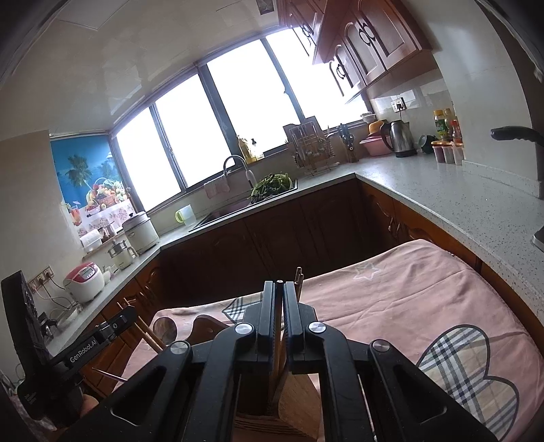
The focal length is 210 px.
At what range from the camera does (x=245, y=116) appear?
1.681 metres

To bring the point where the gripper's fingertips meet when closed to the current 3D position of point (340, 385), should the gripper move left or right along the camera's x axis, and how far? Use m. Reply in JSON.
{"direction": "right", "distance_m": 0.018}

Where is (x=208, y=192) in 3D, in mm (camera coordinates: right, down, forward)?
(-592, -357, 1748)

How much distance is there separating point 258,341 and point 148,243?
172.1 cm

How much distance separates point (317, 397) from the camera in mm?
189

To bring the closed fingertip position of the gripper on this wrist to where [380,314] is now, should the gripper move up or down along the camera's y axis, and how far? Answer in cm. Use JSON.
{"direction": "down", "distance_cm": 9.7}

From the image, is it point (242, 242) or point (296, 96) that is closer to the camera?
point (242, 242)

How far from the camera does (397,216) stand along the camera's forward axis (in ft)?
2.230

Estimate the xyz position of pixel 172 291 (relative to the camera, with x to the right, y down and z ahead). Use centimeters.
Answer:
(-76.0, 42.6, 135.2)

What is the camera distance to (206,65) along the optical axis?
146.1 cm

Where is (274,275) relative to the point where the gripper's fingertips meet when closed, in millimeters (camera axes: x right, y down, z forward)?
(-14, 248, 1255)

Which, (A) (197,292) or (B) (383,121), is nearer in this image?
(B) (383,121)

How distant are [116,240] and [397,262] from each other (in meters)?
1.728

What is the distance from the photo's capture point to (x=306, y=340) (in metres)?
0.076

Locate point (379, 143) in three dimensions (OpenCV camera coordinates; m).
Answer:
(0.701, -0.608, 1.204)

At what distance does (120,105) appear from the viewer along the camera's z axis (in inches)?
55.67

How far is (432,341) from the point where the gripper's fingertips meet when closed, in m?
0.251

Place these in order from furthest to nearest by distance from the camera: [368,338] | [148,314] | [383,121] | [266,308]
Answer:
[383,121] → [148,314] → [368,338] → [266,308]

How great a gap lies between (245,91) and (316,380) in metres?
2.054

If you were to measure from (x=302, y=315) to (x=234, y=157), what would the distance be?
1.732 meters

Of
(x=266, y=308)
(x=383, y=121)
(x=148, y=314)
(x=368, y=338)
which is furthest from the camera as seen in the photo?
(x=383, y=121)

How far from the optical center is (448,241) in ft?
1.166

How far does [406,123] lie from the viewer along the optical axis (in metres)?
0.919

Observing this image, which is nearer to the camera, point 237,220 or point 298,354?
point 298,354

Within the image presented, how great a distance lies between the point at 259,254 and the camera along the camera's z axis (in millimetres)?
1326

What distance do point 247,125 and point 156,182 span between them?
45.71 inches

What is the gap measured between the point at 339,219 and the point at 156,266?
4.119 feet
